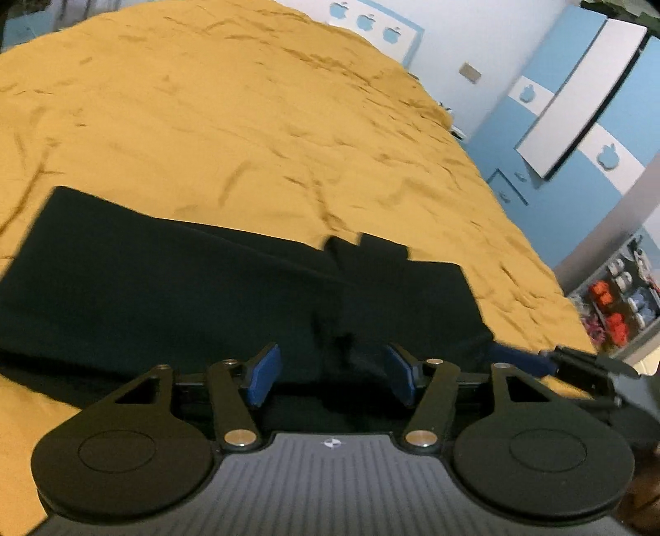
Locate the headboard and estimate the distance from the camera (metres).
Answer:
(371, 20), 1.372 metres

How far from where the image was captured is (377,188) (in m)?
0.457

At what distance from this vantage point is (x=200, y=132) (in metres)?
0.369

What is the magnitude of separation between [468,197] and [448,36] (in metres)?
1.720

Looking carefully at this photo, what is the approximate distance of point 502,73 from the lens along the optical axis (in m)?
1.707

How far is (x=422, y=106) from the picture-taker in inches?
47.43

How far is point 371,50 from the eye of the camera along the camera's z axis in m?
1.195

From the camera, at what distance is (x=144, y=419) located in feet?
0.200

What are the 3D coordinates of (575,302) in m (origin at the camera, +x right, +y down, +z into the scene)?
(1.511, 0.142, 1.503)

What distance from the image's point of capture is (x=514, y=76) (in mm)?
1717

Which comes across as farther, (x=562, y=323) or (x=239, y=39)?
(x=239, y=39)

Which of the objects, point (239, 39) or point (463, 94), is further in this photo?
point (463, 94)

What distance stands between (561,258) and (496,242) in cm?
127.8

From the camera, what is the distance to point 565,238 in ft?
4.513

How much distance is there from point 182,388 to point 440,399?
3.02 inches

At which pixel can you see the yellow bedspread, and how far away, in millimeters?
(247, 123), 438 millimeters

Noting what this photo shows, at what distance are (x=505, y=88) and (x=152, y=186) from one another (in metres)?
2.573

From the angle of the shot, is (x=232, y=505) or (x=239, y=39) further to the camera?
(x=239, y=39)

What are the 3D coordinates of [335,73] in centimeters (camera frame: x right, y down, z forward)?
(1.5, -76.7, 98.4)
